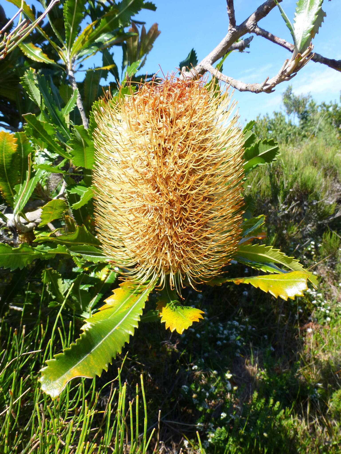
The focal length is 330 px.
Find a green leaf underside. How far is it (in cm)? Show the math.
Location: (97, 340)
Endpoints: (46, 392), (148, 287)
Size in the image = √((148 - 46)² + (392 - 287)²) = 146 px
Actual size ≈ 8.4 cm
Depth = focal length · actual size / size in the image = 330 · 8.4 / 146 = 19.0 cm
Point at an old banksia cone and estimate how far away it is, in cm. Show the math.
Location: (168, 182)
Endpoints: (167, 79), (172, 286)
Size in the image = √((172 - 167)² + (286 - 79)²) = 207 px
Actual size ≈ 14.8 cm
Depth = focal length · actual size / size in the image = 330 · 14.8 / 207 = 23.6 cm
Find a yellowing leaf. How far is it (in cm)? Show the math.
Location: (279, 284)
Endpoints: (225, 281), (306, 284)
Size in the image = √((306 - 225)² + (284 - 281)²) = 81 px
Actual size ≈ 5.2 cm
Depth = focal length · actual size / size in the image = 330 · 5.2 / 81 = 21.2 cm
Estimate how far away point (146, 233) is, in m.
0.23
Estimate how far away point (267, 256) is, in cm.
24.6
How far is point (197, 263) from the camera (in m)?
0.25
